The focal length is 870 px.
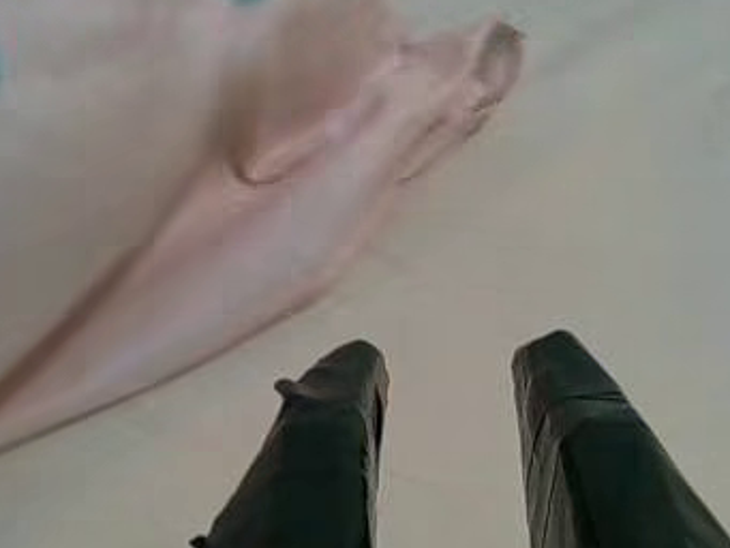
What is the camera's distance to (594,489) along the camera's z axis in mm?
73

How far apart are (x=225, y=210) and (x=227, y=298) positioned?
0.03 m

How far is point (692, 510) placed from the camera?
0.07 meters

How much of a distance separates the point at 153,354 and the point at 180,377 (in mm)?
12

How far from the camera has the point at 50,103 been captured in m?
0.20

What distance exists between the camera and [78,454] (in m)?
0.24

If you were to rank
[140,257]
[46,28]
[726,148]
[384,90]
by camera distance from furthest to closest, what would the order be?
[726,148] > [384,90] > [140,257] > [46,28]

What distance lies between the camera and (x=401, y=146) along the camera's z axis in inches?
12.43

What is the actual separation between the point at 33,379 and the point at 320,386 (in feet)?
0.57

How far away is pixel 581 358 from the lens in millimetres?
95

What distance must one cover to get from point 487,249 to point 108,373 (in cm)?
14.3

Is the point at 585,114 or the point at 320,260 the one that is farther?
the point at 585,114

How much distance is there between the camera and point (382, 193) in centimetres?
32.3

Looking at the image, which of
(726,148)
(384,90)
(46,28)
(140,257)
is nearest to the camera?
(46,28)

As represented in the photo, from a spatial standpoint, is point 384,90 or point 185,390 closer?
point 185,390

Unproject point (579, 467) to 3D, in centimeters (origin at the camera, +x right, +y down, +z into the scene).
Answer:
(1.8, 1.7, 7.5)

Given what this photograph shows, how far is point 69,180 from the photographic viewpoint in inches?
8.16

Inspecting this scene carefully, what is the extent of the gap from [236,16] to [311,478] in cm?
20.5

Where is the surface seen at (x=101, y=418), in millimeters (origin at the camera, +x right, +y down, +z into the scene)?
(-75, 41, 248)

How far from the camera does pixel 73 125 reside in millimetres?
203

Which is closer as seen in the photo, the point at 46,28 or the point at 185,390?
the point at 46,28

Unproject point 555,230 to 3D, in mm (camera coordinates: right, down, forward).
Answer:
(73, -17, 334)

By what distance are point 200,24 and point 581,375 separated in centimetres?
18.4
